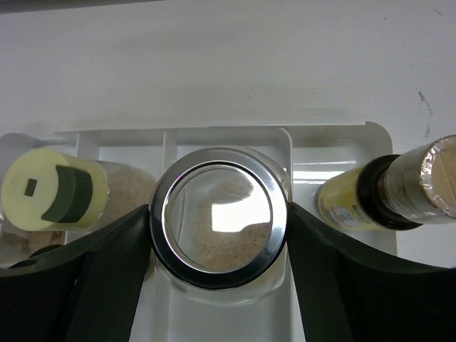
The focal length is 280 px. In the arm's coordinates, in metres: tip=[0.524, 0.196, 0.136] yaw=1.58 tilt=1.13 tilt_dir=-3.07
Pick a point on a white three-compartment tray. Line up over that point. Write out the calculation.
White three-compartment tray: at (314, 153)
Going straight down, the gripper lands at: (219, 209)
Offset right in the picture ≈ 0.067 m
Offset up in the picture ≈ 0.056 m
Picture right, in the arm's axes = (cos(yaw), sin(yaw)) = (cos(1.58), sin(1.58)) = (-0.009, 1.000)
Picture up, in the arm's axes = (-sin(yaw), cos(yaw)) = (-1.000, -0.009)
Move = offset right * picture right + offset up * picture up = 0.067 * (-0.009, 1.000) + 0.056 * (-1.000, -0.009) = (-0.057, 0.066) m
New position = tip + move = (0.524, 0.196) + (-0.057, 0.066) = (0.467, 0.262) m
Distance to move = sqrt((-0.057)^2 + 0.066^2) = 0.087 m
Lined up to begin with (within 0.02 m)? 0.087 >= 0.02, so no
